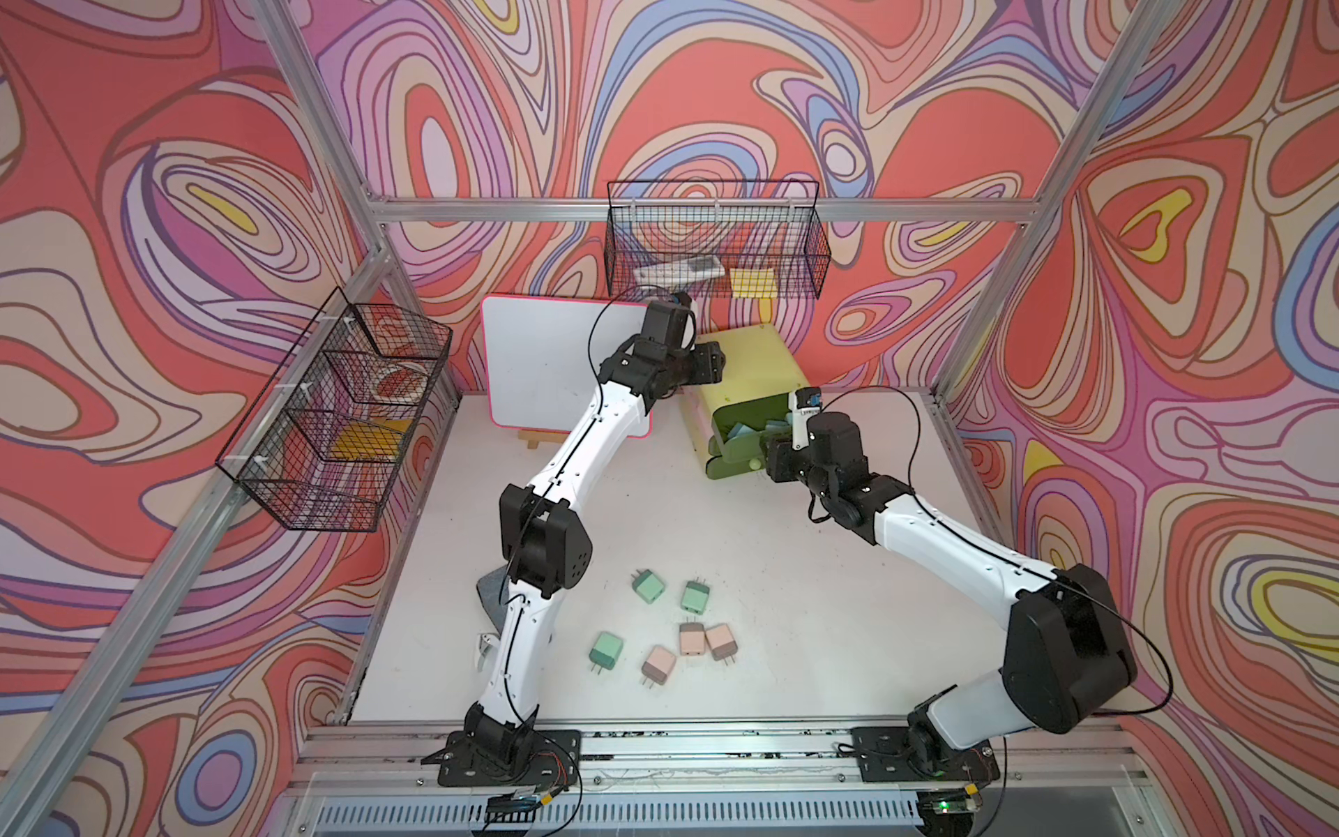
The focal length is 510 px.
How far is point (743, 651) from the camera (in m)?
0.856
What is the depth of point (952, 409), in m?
1.233
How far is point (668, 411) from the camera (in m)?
1.176
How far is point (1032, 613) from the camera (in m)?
0.438
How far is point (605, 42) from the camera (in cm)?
75.1
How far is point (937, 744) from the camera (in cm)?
65.3
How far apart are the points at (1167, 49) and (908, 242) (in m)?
0.394
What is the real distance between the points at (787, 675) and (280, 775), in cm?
74.9
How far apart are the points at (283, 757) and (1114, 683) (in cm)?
100.6
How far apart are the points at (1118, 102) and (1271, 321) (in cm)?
42.1
